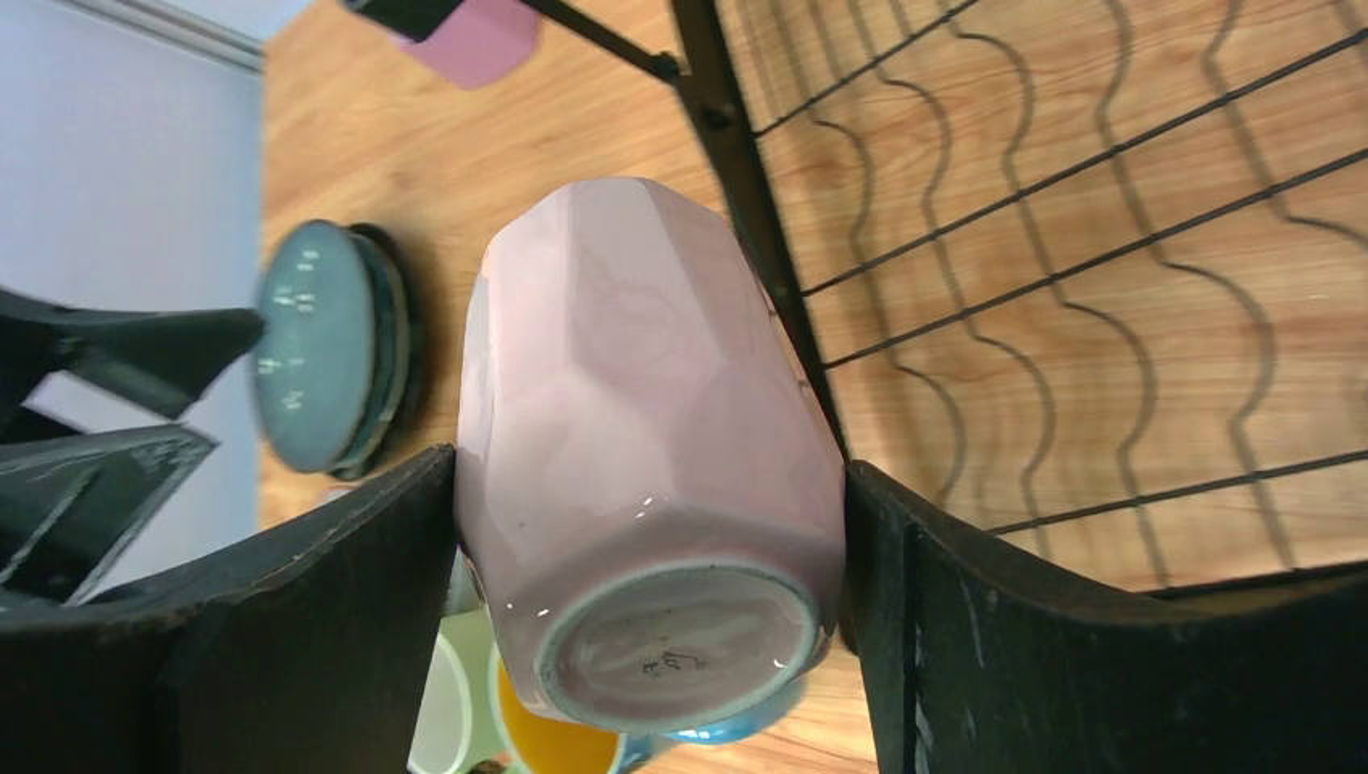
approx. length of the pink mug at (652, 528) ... 11.9 cm
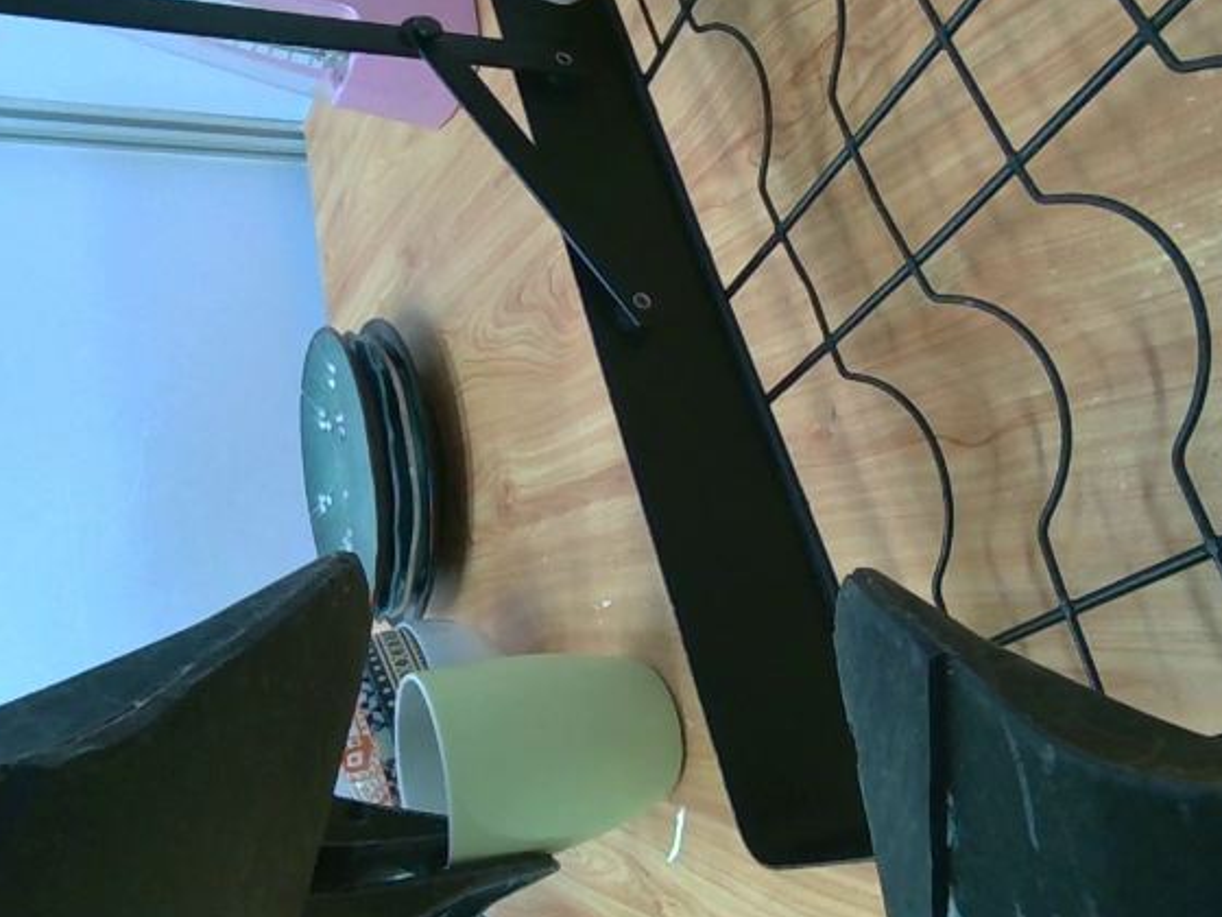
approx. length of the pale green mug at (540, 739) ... 12.0 cm
